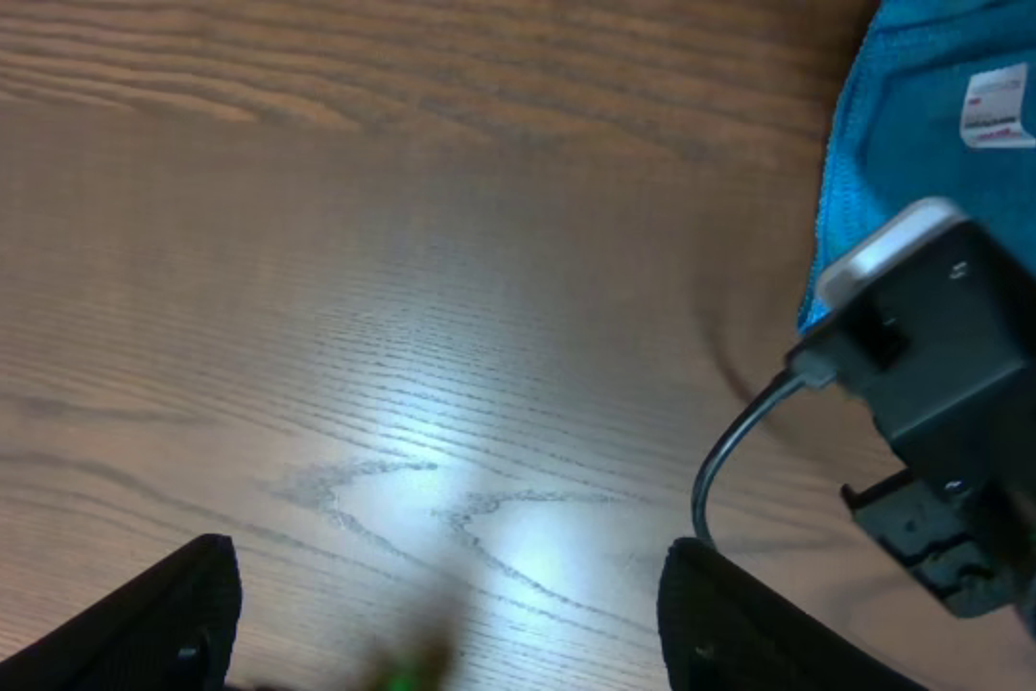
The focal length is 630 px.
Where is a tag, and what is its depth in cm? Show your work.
Pixel: (994, 131)
Endpoints: (996, 70), (998, 147)
Apparent size = √((998 - 996)² + (147 - 70)²) = 77 px
Physical size ≈ 3.1 cm
Distance = focal length · physical size / apparent size = 630 · 3.1 / 77 = 25.4 cm
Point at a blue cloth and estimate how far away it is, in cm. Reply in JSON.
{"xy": [900, 160], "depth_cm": 27.4}
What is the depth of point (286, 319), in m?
0.364
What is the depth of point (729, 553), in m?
0.338
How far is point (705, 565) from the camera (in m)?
0.081
